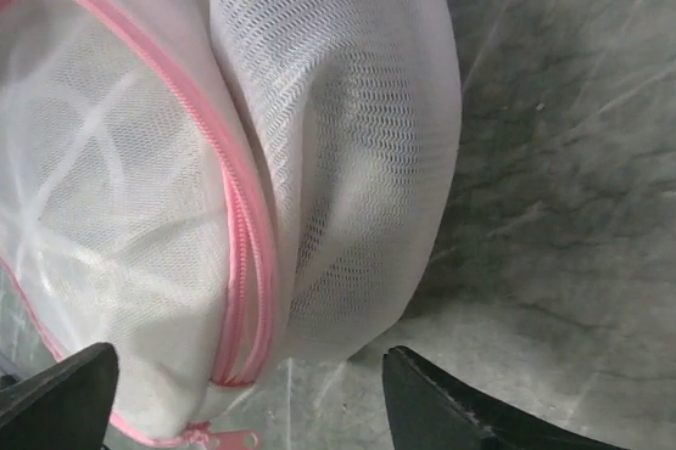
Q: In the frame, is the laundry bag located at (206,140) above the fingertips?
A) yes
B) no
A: A
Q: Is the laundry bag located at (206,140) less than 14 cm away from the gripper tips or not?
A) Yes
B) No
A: A
